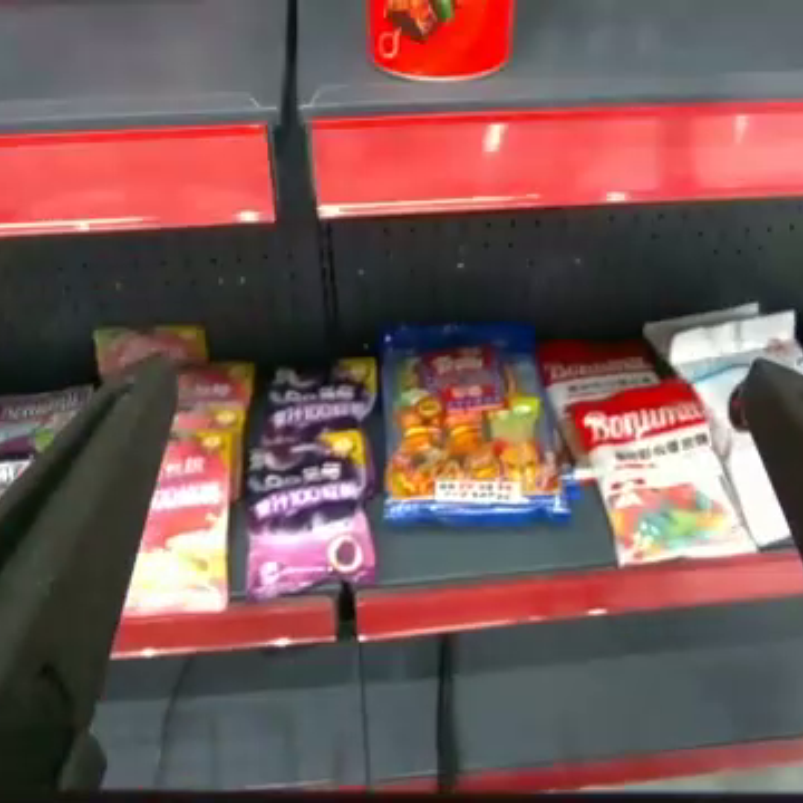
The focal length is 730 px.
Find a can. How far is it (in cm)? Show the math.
Position in the image: (438, 36)
Opposite edges: (369, 40), (509, 40)
Apparent size = 509 - 369 = 140 px
Real size: about 6.3 cm
Depth = focal length * real size / apparent size = 730 * 6.3 / 140 = 32.9 cm
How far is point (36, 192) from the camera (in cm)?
29.5
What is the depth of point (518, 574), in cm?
60.7
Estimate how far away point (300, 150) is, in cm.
31.2
